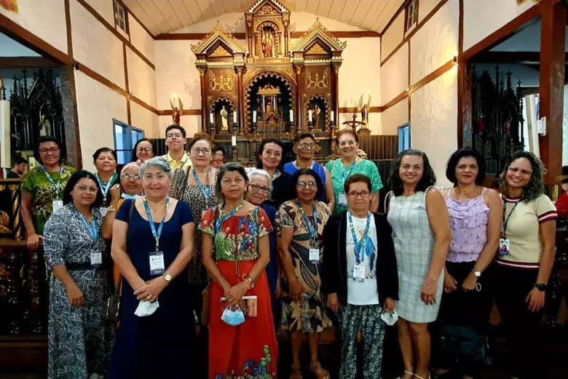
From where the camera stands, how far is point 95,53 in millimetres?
5043

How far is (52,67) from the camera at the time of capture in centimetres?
443

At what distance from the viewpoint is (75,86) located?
4.44 m

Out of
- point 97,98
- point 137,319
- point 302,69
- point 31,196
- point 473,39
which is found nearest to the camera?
point 137,319

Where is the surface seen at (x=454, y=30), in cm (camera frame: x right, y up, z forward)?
(238, 223, 463)

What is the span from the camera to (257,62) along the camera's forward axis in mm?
7254

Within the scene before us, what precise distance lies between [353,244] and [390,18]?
7181mm

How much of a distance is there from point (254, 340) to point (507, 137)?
17.0ft

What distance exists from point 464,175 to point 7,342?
3348 millimetres

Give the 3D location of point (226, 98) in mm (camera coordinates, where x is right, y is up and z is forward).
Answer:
(-1256, 2000, 7289)

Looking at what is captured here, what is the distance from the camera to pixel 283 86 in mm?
7801

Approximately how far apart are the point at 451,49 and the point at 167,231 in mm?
4775

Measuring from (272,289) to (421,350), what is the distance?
94 centimetres

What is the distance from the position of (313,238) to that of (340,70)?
7.28 m

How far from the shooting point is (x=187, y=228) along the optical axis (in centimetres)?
185

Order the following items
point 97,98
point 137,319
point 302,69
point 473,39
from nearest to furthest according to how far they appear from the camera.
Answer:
1. point 137,319
2. point 473,39
3. point 97,98
4. point 302,69

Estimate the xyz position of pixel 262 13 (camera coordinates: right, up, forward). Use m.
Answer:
(-0.47, 3.82, 7.19)

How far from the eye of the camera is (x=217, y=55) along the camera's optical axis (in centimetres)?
716

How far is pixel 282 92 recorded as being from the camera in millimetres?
7824

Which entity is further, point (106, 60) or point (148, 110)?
point (148, 110)

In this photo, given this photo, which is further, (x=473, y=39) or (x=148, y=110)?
(x=148, y=110)

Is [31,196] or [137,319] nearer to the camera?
[137,319]

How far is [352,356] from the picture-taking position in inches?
77.4
